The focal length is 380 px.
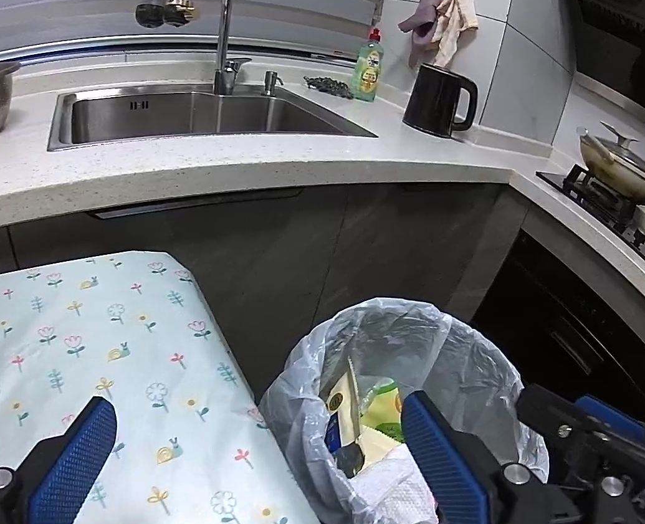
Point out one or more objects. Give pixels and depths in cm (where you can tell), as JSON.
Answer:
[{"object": "floral tablecloth", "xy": [5, 382], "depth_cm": 20.6}, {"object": "curved tap", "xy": [220, 27], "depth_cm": 73.1}, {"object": "white speckled tabletop", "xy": [143, 183], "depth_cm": 40.0}, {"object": "steel sink", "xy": [205, 114], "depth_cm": 84.9}, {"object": "speckled countertop", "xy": [192, 177], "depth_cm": 43.3}, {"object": "black hob", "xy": [641, 233]}]

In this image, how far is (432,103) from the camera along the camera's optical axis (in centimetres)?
84.4

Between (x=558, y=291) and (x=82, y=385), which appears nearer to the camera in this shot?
(x=82, y=385)

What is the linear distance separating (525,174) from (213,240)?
774mm

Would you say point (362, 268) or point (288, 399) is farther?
point (362, 268)

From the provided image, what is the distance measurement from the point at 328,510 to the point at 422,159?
586mm

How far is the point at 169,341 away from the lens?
29.0 centimetres

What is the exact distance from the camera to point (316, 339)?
31.1 cm

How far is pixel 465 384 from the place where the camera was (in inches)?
15.90

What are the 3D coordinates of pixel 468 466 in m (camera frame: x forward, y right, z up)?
(0.078, 0.037, -0.047)

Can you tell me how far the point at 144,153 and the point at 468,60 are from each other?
86.6cm

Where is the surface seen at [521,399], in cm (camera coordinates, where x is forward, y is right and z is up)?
(15.4, 9.6, -6.1)

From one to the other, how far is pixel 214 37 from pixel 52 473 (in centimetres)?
107.1

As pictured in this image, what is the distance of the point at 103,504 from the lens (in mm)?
169

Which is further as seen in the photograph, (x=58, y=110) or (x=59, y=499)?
(x=58, y=110)

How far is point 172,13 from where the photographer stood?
518 mm

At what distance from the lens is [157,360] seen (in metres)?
0.272

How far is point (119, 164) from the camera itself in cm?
39.6
